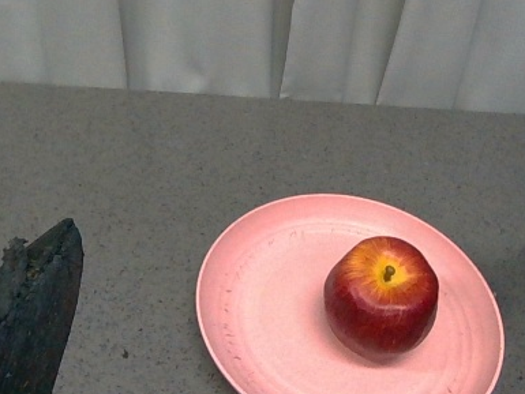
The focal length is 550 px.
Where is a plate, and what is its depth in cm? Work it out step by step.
Position in the image: (267, 334)
Edges: (208, 251), (490, 392)
Size in pixels = √((490 - 208)² + (392 - 251)²) = 315 px
Real size ≈ 22.2 cm
Distance from the camera = focal length · real size / size in pixels = 550 · 22.2 / 315 = 38.8 cm
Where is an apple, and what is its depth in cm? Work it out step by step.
Position in the image: (382, 286)
Edges: (339, 341), (423, 257)
Size in pixels = √((423 - 339)² + (341 - 257)²) = 119 px
Real size ≈ 8.2 cm
Distance from the camera = focal length · real size / size in pixels = 550 · 8.2 / 119 = 37.9 cm
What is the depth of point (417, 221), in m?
0.483
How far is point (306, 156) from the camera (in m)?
0.605
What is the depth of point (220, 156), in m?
0.596
